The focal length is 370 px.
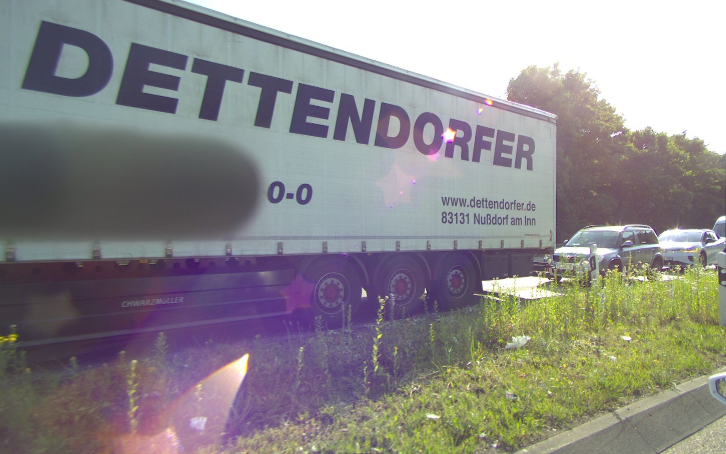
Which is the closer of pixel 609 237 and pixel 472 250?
pixel 472 250

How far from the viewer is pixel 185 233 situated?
4.35 metres

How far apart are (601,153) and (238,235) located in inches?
1466

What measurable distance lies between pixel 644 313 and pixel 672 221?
6031 centimetres

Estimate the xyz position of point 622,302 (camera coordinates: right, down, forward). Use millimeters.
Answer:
(4089, 1103, 5924)

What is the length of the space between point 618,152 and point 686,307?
1497 inches

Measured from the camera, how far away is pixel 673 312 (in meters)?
5.48

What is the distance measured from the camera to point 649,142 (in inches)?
1578

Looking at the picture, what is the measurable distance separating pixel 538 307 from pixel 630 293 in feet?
9.97

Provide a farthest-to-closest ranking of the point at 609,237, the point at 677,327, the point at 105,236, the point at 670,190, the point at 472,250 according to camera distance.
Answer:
the point at 670,190 > the point at 609,237 > the point at 472,250 > the point at 677,327 > the point at 105,236

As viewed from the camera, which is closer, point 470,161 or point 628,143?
point 470,161

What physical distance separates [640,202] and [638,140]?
8.76 meters

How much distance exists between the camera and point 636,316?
17.9 feet

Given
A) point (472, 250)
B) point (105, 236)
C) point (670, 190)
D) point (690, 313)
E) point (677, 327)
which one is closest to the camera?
point (105, 236)

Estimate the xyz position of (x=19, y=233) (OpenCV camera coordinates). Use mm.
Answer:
(-3298, 34, 3543)

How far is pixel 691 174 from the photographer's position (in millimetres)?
47557

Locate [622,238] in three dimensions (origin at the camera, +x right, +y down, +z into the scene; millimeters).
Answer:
(7016, 231, 10150)

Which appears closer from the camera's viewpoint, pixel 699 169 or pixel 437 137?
pixel 437 137

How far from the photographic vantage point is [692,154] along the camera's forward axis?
50.0m

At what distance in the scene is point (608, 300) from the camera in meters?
5.96

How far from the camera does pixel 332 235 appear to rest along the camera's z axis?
5418 mm

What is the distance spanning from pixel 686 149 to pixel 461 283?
58.5 metres

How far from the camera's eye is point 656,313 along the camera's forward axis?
557cm
